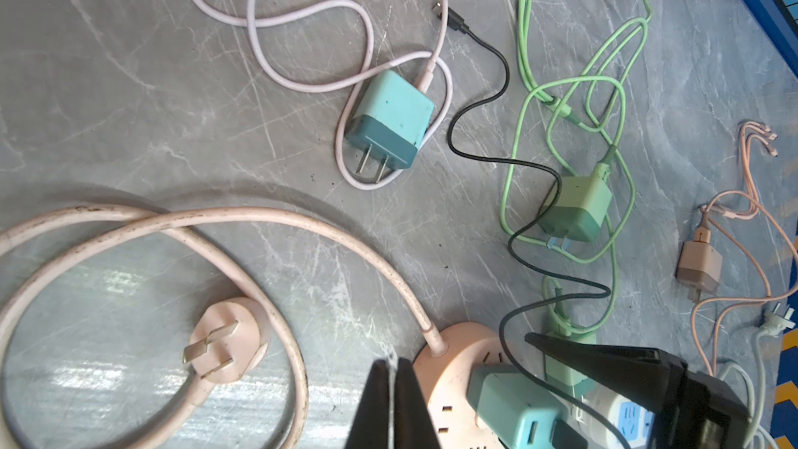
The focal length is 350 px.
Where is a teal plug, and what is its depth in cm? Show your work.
Position in the image: (392, 114)
Opposite edges: (355, 112), (421, 142)
Span in pixels = √((421 − 355)² + (142 − 112)²) = 72 px
Actual span ≈ 4.4 cm
Distance = focal length × actual span ÷ span in pixels = 350 × 4.4 ÷ 72 = 21.4 cm
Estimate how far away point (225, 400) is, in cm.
19.1
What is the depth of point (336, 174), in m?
0.220
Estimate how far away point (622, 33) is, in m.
0.357
